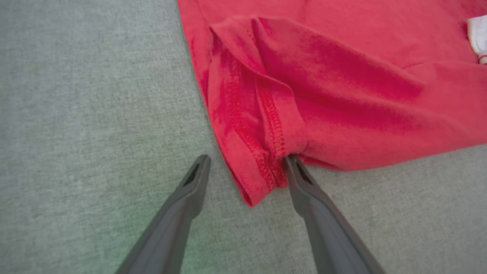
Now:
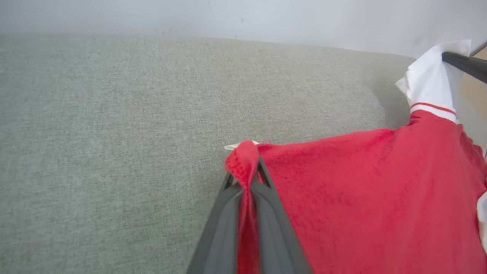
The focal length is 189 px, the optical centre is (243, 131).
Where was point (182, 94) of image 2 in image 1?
out of view
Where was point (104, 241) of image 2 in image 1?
[108, 61]
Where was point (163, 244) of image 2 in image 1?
[169, 66]
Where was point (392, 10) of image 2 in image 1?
out of view
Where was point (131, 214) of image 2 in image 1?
[134, 41]
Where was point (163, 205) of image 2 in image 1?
[166, 36]
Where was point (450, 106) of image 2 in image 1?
out of view
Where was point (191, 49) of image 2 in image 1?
out of view
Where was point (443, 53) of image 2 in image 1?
out of view
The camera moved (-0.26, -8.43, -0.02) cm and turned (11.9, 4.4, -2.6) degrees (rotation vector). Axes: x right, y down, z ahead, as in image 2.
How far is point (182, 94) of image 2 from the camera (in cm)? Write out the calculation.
In image 1: out of view, so can't triangulate
Depth ~ 17.4 cm
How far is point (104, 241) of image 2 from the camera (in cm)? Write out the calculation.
In image 1: (108, 61)
Lens distortion: too large to triangulate
Depth ~ 10.3 cm
